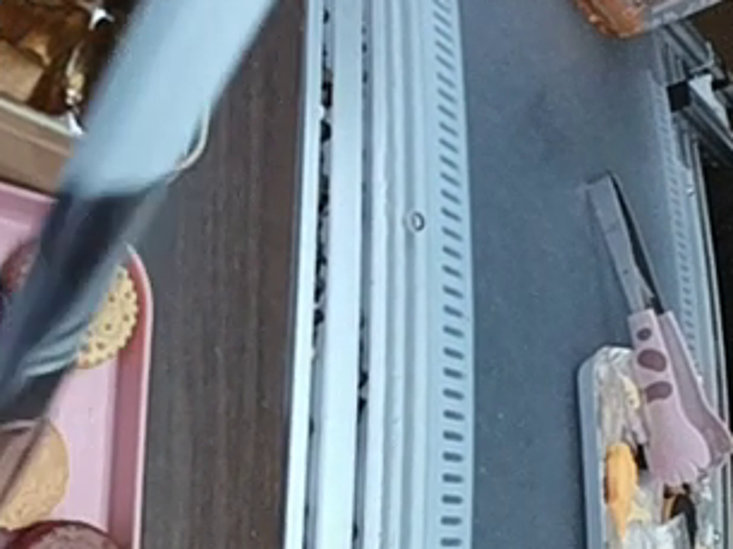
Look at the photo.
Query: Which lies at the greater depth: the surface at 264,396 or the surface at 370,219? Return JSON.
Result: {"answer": "surface at 370,219"}
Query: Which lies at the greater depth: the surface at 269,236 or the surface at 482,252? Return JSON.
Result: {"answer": "surface at 482,252"}
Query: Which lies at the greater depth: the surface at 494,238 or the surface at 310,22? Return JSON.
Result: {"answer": "surface at 494,238"}
